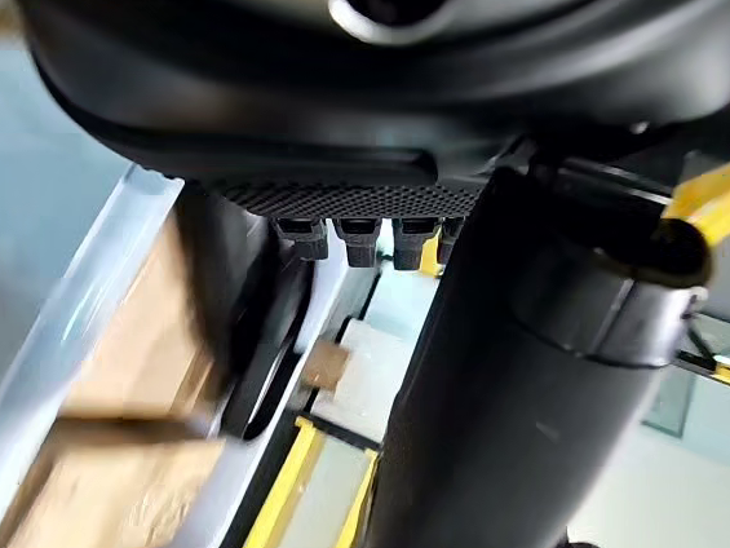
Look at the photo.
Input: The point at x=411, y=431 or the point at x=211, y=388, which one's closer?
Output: The point at x=411, y=431.
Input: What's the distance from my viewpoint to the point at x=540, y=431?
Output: 6.5 centimeters.
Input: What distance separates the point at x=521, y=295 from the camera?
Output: 6.1 centimeters.
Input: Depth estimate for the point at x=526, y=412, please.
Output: 6.5 centimeters.
